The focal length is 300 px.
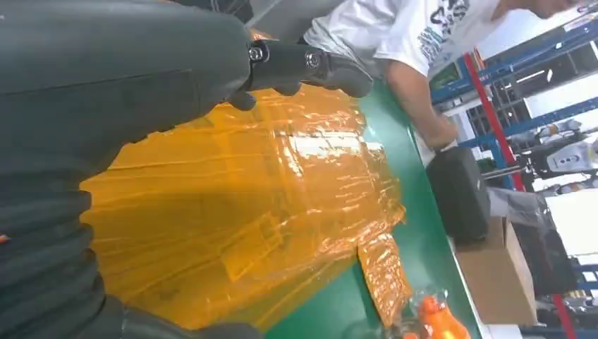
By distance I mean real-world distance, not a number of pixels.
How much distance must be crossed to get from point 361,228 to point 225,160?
24.9 centimetres

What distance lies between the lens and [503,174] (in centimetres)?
207.3

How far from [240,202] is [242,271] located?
6.4cm

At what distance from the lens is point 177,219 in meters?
0.237

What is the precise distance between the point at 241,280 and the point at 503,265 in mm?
722

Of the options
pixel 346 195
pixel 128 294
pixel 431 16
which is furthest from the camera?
pixel 431 16

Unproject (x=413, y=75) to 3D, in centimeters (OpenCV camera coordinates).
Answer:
(27.4, -23.7, 75.0)

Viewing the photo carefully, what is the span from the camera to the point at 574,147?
2.333 metres

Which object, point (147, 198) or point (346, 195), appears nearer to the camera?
point (147, 198)

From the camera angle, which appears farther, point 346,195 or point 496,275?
point 496,275

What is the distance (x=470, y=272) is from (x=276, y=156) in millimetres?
675

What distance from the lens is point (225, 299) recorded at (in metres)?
0.250

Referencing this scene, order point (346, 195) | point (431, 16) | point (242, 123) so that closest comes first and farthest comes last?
1. point (242, 123)
2. point (346, 195)
3. point (431, 16)

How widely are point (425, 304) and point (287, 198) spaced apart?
30.9 cm

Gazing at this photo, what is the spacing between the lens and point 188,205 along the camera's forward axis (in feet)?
0.815

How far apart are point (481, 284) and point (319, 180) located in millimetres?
617

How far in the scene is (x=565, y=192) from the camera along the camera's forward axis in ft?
7.944

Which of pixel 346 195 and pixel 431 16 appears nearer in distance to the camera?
pixel 346 195

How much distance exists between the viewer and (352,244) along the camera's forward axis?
42.5cm

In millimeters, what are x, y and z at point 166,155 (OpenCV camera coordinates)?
(-113, -13, 246)

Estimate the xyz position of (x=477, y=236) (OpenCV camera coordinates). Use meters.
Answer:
(0.442, 0.166, 0.761)

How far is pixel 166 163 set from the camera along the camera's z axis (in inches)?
9.62

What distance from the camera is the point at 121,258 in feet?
0.651
